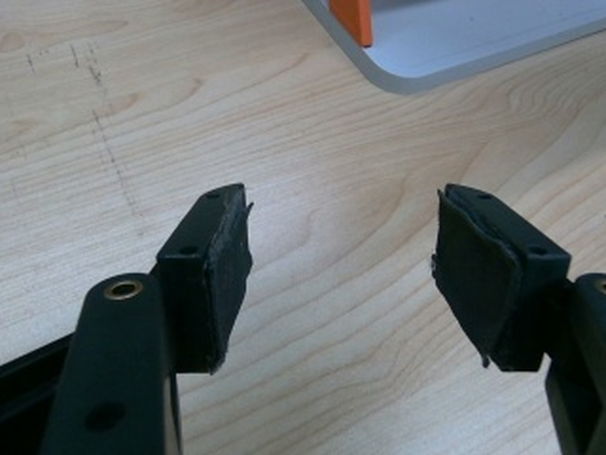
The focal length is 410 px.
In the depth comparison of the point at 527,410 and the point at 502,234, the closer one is the point at 502,234.
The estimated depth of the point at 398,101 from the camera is 0.229 m.
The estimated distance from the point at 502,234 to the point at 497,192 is 0.134 m.
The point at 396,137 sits 0.215 m from the camera.
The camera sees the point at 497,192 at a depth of 0.205 m.
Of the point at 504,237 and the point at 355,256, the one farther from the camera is the point at 355,256.
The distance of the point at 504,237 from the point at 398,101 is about 0.163 m.
